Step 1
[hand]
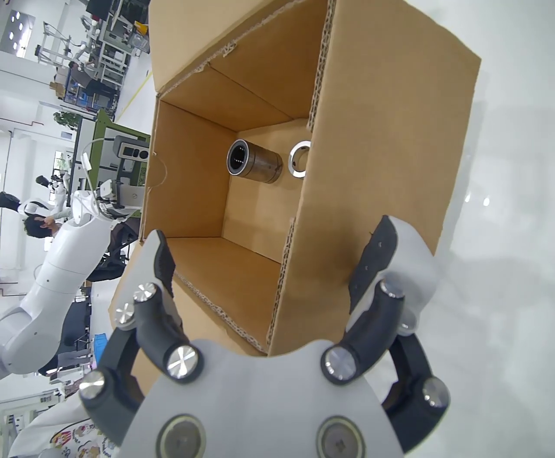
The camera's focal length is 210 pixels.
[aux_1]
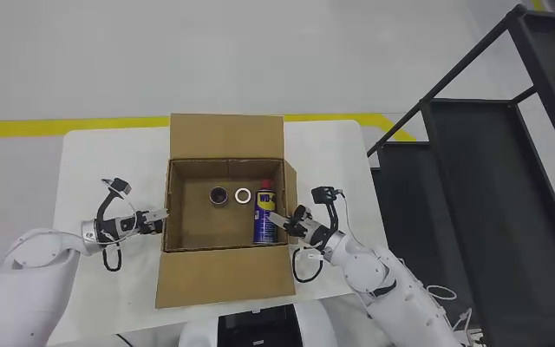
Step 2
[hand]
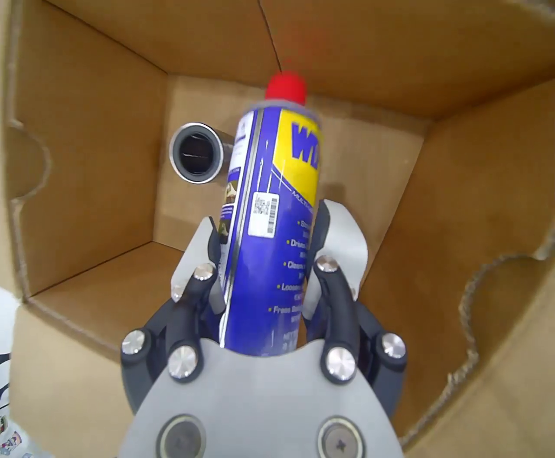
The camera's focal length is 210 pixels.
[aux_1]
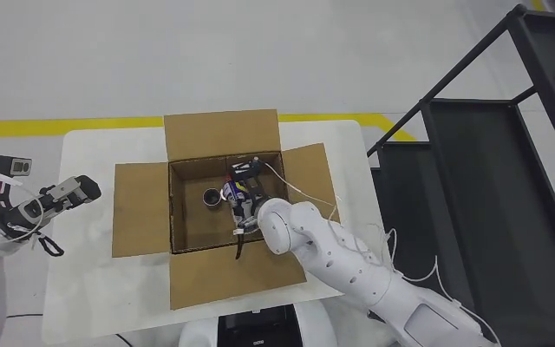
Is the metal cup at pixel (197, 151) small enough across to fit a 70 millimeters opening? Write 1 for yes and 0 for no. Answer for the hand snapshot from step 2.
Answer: 1
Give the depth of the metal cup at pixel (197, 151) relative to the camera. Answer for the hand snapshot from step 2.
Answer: Its depth is about 187 millimeters.
